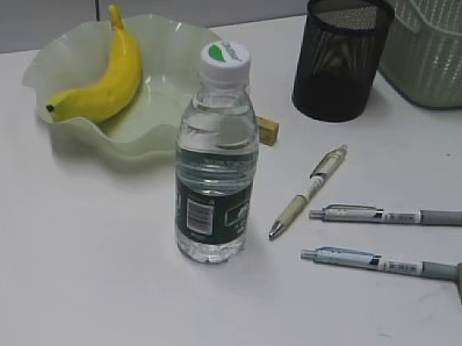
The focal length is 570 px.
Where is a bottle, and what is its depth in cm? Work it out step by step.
Position in the image: (217, 168)
Opposite edges: (175, 145), (256, 160)
Size in pixels = √((256 - 175)² + (160 - 145)²) = 82 px
True size ≈ 5.7 cm
Distance from the camera = focal length · true size / size in pixels = 570 · 5.7 / 82 = 39.6 cm
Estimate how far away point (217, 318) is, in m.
0.428
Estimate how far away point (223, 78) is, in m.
0.350
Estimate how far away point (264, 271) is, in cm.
45.9
